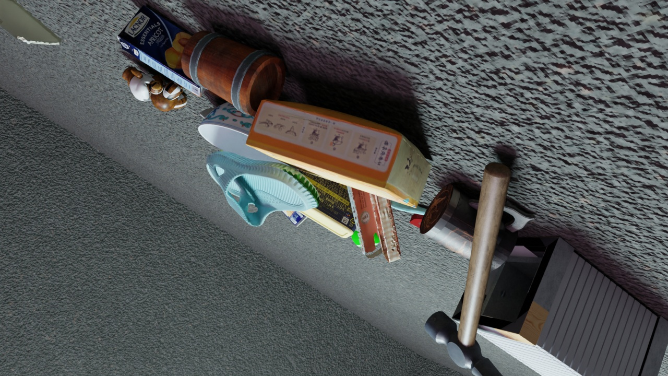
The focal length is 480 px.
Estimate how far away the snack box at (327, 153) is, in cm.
61.4
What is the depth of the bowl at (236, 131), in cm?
72.1
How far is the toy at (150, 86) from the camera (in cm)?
89.7
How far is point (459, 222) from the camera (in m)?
0.613
